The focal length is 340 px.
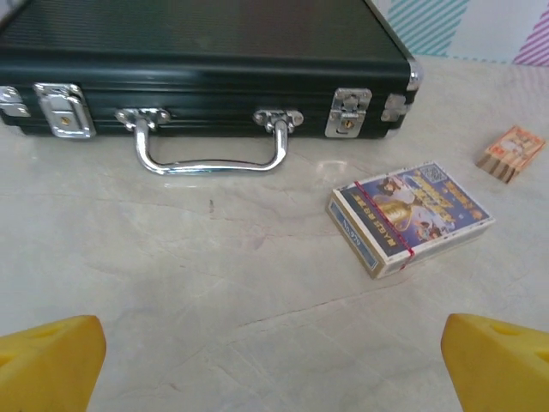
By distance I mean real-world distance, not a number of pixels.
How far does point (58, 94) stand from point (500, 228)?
1.016 feet

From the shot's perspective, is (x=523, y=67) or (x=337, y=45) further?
(x=523, y=67)

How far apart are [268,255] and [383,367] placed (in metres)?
0.08

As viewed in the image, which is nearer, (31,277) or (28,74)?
(31,277)

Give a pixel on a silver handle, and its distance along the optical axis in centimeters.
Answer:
(210, 166), 23.0 centimeters

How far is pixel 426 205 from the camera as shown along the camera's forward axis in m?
0.21

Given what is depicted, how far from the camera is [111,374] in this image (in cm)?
15.3

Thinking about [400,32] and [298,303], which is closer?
[298,303]

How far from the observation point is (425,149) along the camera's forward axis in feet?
0.91

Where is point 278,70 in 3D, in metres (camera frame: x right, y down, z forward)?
(0.006, -0.089, 0.219)

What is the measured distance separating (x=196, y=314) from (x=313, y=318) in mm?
61

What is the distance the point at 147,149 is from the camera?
23.0cm

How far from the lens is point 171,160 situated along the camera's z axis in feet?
0.81

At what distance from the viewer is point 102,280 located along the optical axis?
0.18 metres

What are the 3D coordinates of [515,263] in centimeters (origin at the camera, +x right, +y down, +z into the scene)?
(15.6, 3.5, 21.1)

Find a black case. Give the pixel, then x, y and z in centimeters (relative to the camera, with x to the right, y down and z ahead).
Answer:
(198, 51), at (-4.6, -10.2, 21.9)

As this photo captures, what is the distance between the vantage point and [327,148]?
268 millimetres

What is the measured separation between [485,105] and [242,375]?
341 millimetres

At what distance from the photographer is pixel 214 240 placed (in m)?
0.20
